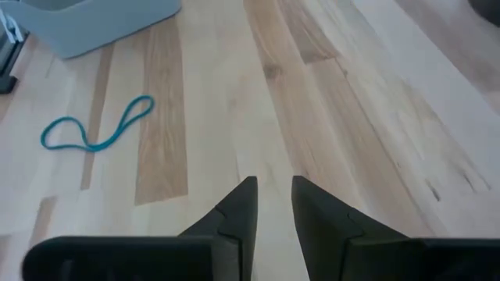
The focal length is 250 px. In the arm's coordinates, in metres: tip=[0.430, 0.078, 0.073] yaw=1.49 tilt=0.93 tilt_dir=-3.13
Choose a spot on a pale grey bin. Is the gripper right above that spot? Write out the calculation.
Pale grey bin: at (75, 24)
Going straight down, the gripper lands at: (281, 232)
Error right in the image: about -0.226 m
Error up in the image: about 0.233 m
Image right, in the arm's axes = (cos(yaw), sin(yaw)) = (cos(1.49), sin(1.49)) = (0.081, 0.997)
Image up, in the arm's axes = (-sin(yaw), cos(yaw)) = (-0.997, 0.081)
Move = error right * image right + error up * image up = -0.226 * (0.081, 0.997) + 0.233 * (-0.997, 0.081) = (-0.251, -0.206) m
New position = tip + move = (0.430, 0.078) + (-0.251, -0.206) = (0.179, -0.128) m
Length of the move = sqrt((-0.251)^2 + (-0.206)^2) = 0.325 m
Lined up (within 0.02 m)? 0.325 >= 0.02, so no
